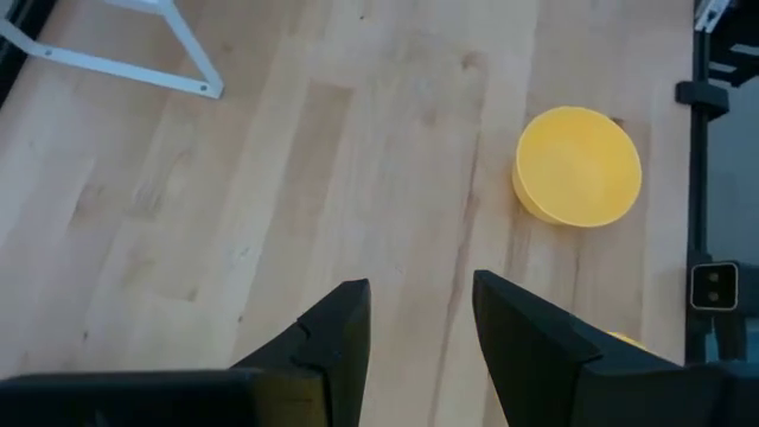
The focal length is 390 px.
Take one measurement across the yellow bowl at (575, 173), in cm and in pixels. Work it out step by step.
Physical span ~ 11.4 cm
Edges: (516, 158), (641, 175)
Span in pixels = sqrt((641 - 516)**2 + (175 - 158)**2) = 126 px
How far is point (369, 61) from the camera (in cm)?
42.4
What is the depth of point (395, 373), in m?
0.348
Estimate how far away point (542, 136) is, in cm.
38.5
